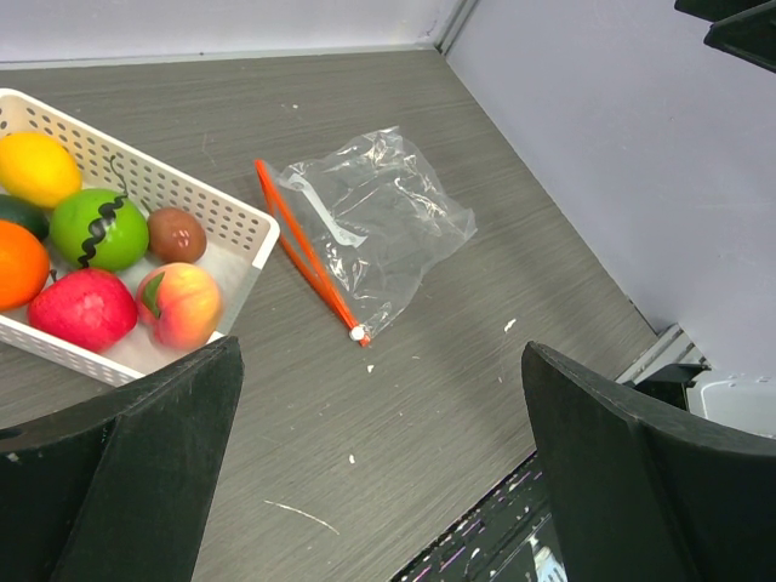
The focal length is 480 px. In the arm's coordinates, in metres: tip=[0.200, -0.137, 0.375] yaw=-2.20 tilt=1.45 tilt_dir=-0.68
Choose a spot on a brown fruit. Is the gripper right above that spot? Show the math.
Brown fruit: pixel (178, 239)
Going straight down, the gripper lands at: (229, 505)
Gap right in the picture ≈ -0.099 m
Gap up in the picture ≈ 0.237 m
Picture right, in the arm's axes = (cos(yaw), sin(yaw)) = (cos(-2.20), sin(-2.20)) = (-0.589, -0.808)
Picture up, in the arm's axes = (-sin(yaw), cos(yaw)) = (0.808, -0.589)
Move = gap right × picture right + gap up × picture up = -0.099 × (-0.589, -0.808) + 0.237 × (0.808, -0.589) = (0.250, -0.060) m
New position = tip + move = (0.200, -0.137) + (0.250, -0.060) = (0.450, -0.197) m
Length of the move = √(0.250² + (-0.060)²) = 0.257 m
Lined up (within 0.02 m)? 0.257 ≥ 0.02, so no
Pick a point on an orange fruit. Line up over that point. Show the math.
Orange fruit: pixel (26, 266)
Going straight down, the gripper lands at: (229, 505)
Gap right in the picture ≈ -0.201 m
Gap up in the picture ≈ 0.158 m
Picture right, in the arm's axes = (cos(yaw), sin(yaw)) = (cos(-2.20), sin(-2.20)) = (-0.589, -0.808)
Picture up, in the arm's axes = (-sin(yaw), cos(yaw)) = (0.808, -0.589)
Move = gap right × picture right + gap up × picture up = -0.201 × (-0.589, -0.808) + 0.158 × (0.808, -0.589) = (0.246, 0.069) m
New position = tip + move = (0.200, -0.137) + (0.246, 0.069) = (0.446, -0.068) m
Length of the move = √(0.246² + 0.069²) = 0.255 m
Lined up before the move (within 0.02 m)? 0.255 ≥ 0.02, so no
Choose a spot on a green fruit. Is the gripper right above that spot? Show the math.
Green fruit: pixel (98, 227)
Going straight down, the gripper lands at: (229, 505)
Gap right in the picture ≈ -0.161 m
Gap up in the picture ≈ 0.208 m
Picture right, in the arm's axes = (cos(yaw), sin(yaw)) = (cos(-2.20), sin(-2.20)) = (-0.589, -0.808)
Picture up, in the arm's axes = (-sin(yaw), cos(yaw)) = (0.808, -0.589)
Move = gap right × picture right + gap up × picture up = -0.161 × (-0.589, -0.808) + 0.208 × (0.808, -0.589) = (0.263, 0.008) m
New position = tip + move = (0.200, -0.137) + (0.263, 0.008) = (0.463, -0.129) m
Length of the move = √(0.263² + 0.008²) = 0.263 m
Lined up (within 0.02 m)? 0.263 ≥ 0.02, so no
